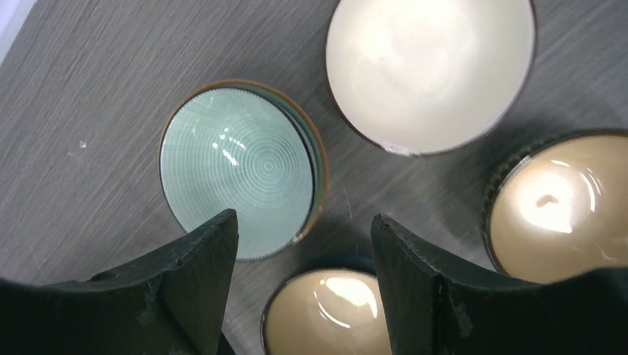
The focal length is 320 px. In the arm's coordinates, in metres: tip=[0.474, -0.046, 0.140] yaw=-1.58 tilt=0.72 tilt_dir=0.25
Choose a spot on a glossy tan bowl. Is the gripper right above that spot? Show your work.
Glossy tan bowl: pixel (557, 201)
Spot straight below the gripper: (322, 196)
Gap right in the image: about 0.159 m
Gap up in the image: about -0.012 m
Image right, in the arm's axes = (cos(yaw), sin(yaw)) = (cos(-1.58), sin(-1.58)) = (-0.009, -1.000)
Image up, in the arm's axes = (-sin(yaw), cos(yaw)) = (1.000, -0.009)
Move = gap right * image right + gap up * image up = 0.159 * (-0.009, -1.000) + (-0.012) * (1.000, -0.009) = (-0.013, -0.159) m
Target = tip + move = (0.474, -0.046) + (-0.013, -0.159) = (0.461, -0.205) m
Distance to move = sqrt((-0.013)^2 + (-0.159)^2) = 0.160 m
Lined up (within 0.02 m)? 0.160 >= 0.02, so no
